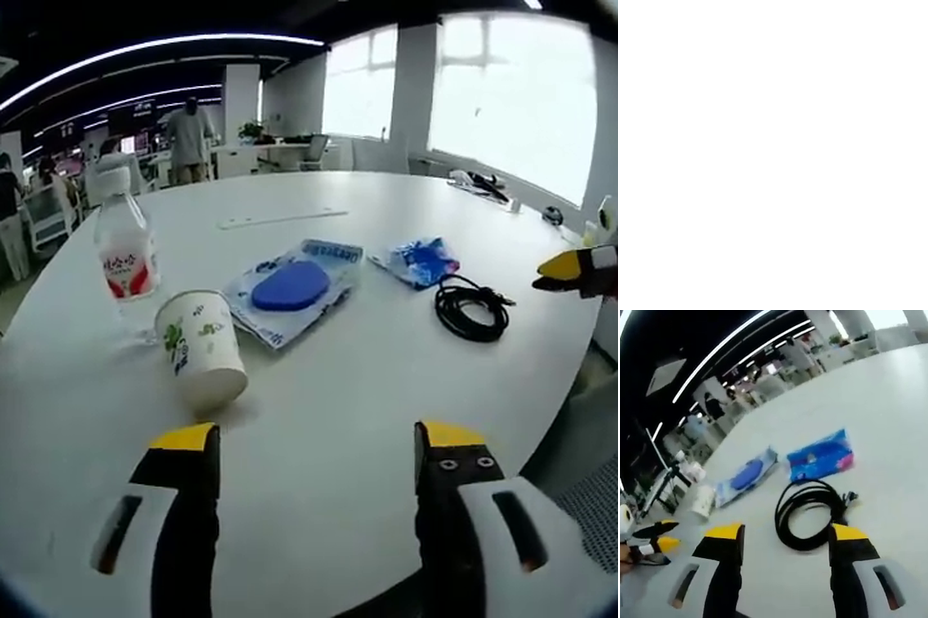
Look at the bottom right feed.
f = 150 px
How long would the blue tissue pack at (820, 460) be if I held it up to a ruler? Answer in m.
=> 0.129
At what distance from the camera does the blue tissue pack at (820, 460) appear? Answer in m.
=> 0.282
